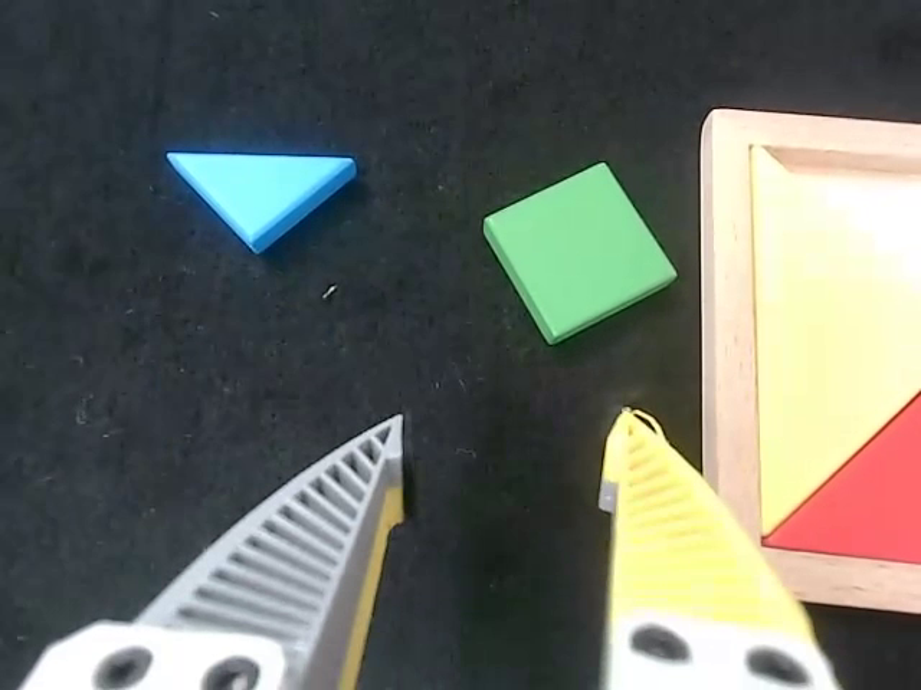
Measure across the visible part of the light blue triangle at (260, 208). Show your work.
Actual size ≈ 2.5 cm
Edge pixels: (259, 252), (262, 156)
Size in pixels = √((262 − 259)² + (252 − 156)²) = 96 px
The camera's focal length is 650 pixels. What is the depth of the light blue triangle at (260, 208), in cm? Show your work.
Depth = focal length × actual size ÷ size in pixels = 650 × 2.5 ÷ 96 = 16.9 cm
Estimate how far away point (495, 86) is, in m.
0.18
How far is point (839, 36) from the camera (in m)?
0.18
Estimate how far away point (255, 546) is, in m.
0.10
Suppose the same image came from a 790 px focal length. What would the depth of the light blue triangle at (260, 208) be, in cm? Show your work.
Depth = focal length × actual size ÷ size in pixels = 790 × 2.5 ÷ 96 = 20.6 cm
